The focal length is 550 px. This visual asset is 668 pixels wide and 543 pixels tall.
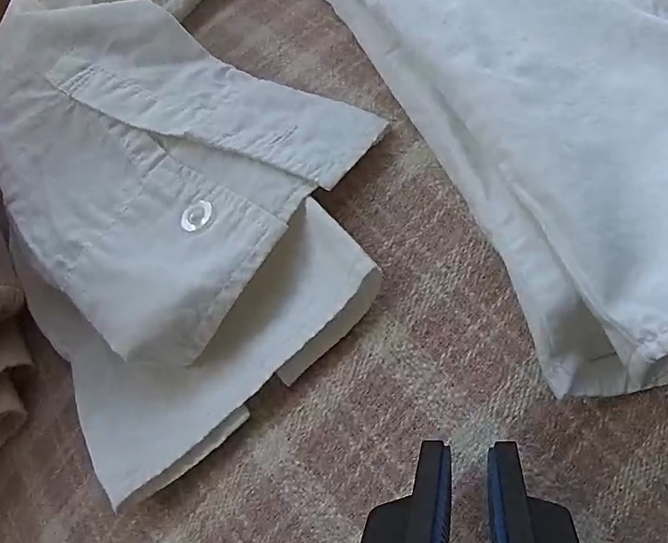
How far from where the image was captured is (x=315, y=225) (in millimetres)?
155

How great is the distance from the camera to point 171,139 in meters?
0.182

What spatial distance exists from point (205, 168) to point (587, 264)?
0.119m

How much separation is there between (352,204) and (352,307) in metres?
0.039

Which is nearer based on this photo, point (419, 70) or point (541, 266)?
point (541, 266)

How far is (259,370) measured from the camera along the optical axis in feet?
0.487

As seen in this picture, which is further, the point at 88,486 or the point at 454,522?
the point at 88,486

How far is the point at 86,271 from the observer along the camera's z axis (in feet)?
0.542

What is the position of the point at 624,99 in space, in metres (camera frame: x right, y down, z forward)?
(0.085, -0.055, 0.142)

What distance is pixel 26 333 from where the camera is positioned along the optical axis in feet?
0.653

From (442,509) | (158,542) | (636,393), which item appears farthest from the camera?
(158,542)

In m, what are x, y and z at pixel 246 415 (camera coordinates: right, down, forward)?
(-0.025, 0.039, 0.148)

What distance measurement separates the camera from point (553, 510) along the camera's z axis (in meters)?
0.087

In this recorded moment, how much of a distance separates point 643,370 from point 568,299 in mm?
27

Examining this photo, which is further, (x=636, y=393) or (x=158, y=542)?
(x=158, y=542)

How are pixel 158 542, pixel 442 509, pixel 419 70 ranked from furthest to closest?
1. pixel 419 70
2. pixel 158 542
3. pixel 442 509

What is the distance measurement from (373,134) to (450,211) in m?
0.038

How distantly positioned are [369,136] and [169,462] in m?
0.117

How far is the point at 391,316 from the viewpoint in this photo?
5.87 inches

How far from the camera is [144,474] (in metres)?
0.145

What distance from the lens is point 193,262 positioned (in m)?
0.155

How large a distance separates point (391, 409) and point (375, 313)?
0.028 metres

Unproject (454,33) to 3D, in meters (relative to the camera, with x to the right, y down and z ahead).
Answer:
(0.039, -0.085, 0.177)
